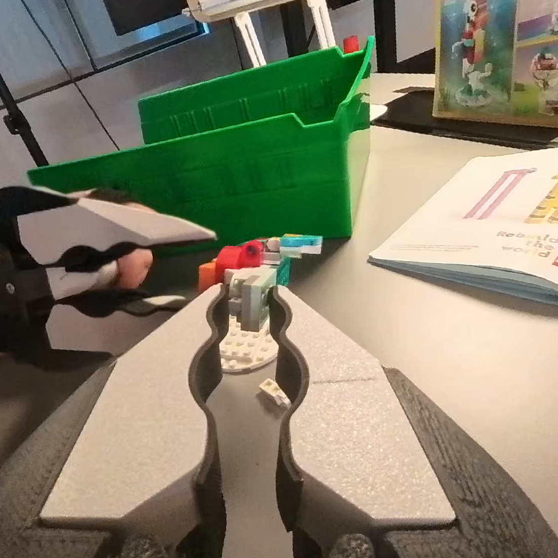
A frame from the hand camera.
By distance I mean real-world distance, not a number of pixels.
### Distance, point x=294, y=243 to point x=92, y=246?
0.090m

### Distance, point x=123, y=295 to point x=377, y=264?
0.177m

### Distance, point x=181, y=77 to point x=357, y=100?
2.798m

